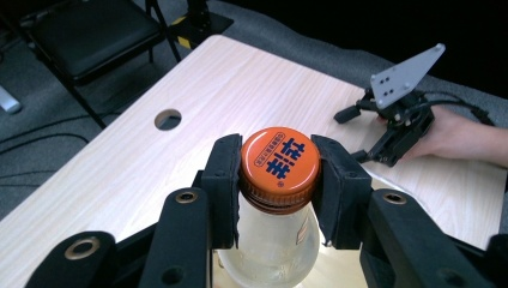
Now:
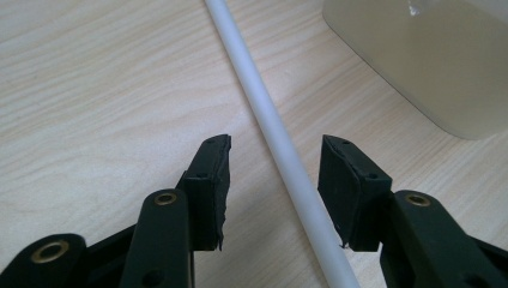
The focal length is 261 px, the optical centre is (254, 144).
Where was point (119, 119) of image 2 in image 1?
out of view
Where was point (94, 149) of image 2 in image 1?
out of view
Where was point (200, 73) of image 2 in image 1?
out of view
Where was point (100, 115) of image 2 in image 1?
out of view
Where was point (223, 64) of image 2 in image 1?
out of view
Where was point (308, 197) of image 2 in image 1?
out of view
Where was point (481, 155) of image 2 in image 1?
out of view
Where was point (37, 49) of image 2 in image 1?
out of view
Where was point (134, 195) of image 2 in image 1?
out of view
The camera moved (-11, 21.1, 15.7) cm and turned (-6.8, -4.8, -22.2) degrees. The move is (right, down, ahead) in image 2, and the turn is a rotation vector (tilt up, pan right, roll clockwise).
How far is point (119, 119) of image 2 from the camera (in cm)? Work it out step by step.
Same point in image 1: out of view, so can't triangulate
Depth by eye ~ 14.1 cm
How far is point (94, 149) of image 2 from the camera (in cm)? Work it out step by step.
Same point in image 1: out of view, so can't triangulate
Depth by eye ~ 13.2 cm
